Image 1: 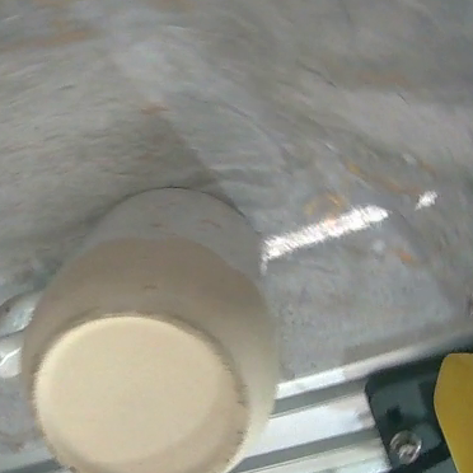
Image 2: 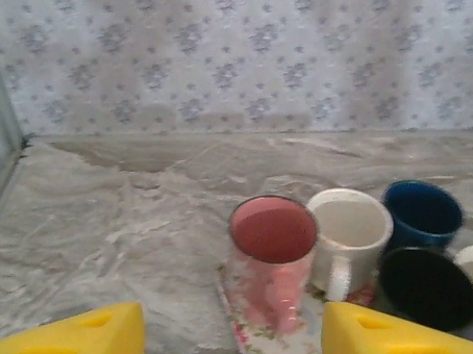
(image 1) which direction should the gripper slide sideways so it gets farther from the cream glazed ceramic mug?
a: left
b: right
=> b
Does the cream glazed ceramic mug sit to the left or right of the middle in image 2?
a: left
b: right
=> b
